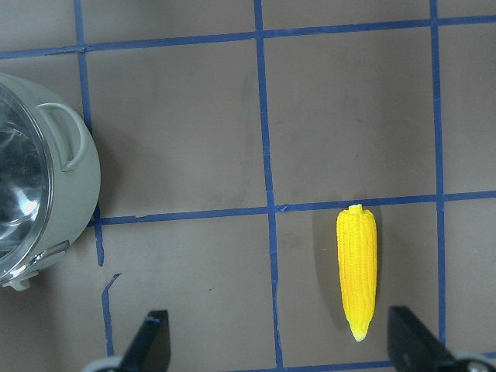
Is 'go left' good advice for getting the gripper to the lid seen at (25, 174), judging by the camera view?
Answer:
yes
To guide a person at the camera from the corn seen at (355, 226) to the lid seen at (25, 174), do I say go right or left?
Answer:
left
